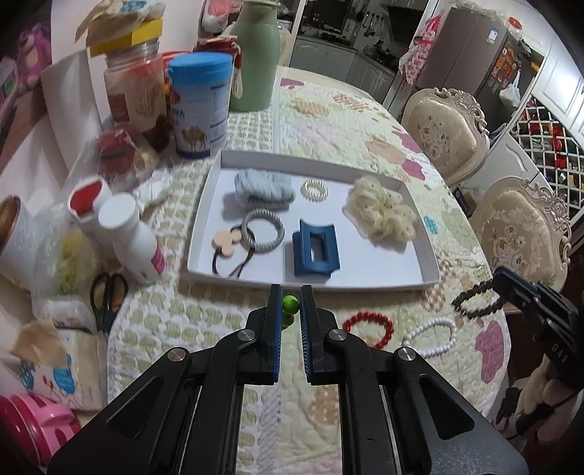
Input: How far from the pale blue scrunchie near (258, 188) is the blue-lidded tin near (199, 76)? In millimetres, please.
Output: That's roughly 184 mm.
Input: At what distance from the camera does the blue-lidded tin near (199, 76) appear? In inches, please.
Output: It's about 9.0 in away.
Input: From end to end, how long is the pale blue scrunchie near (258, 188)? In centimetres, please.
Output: About 7.9 cm.
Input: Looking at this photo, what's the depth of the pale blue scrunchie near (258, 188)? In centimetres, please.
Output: Somewhere near 27.8 cm.
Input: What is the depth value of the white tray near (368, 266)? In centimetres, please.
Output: Close to 29.8 cm.
